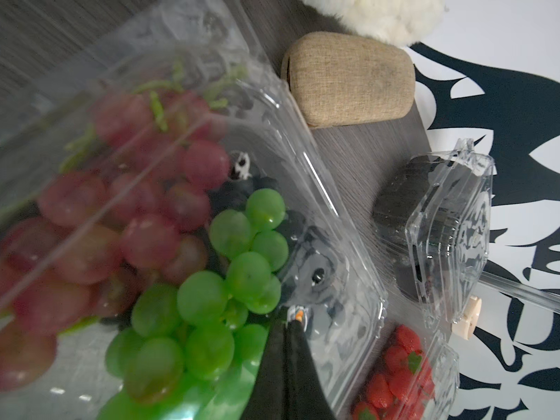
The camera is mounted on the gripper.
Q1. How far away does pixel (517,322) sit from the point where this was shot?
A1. about 69.8 cm

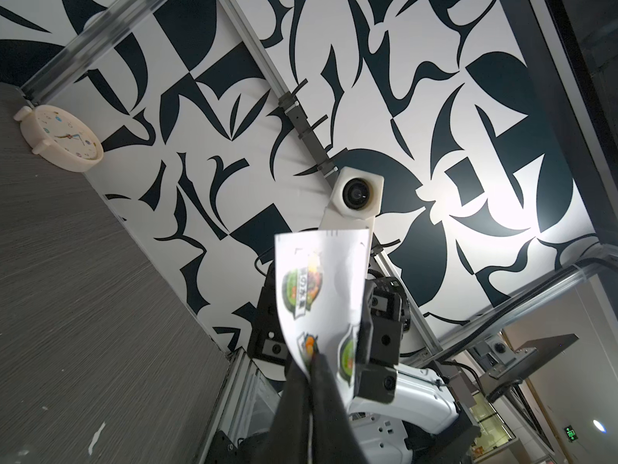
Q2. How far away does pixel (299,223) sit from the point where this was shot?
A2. about 64.3 cm

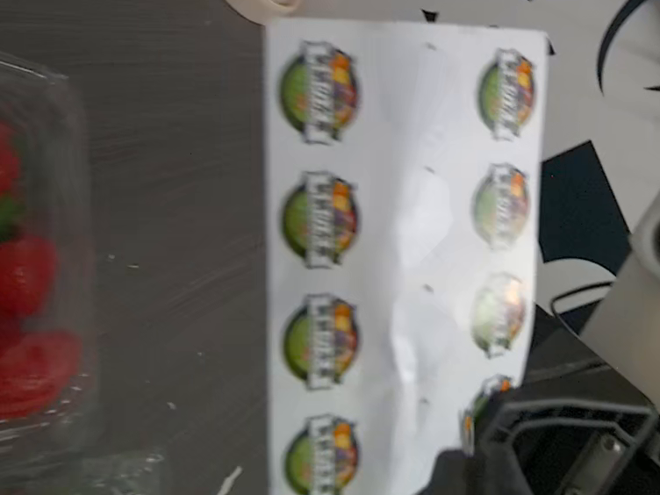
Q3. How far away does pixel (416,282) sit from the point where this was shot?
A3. about 15.4 cm

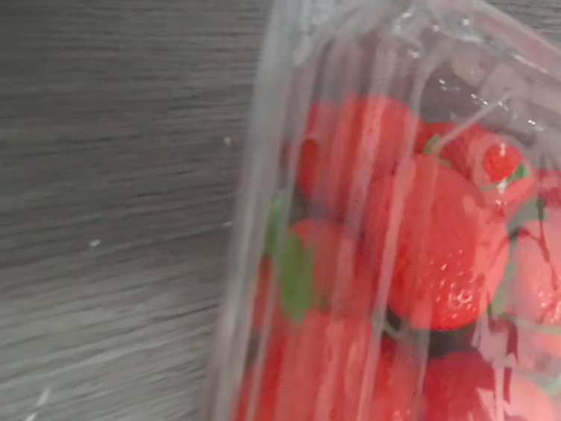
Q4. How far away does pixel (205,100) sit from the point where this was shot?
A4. about 16.9 cm

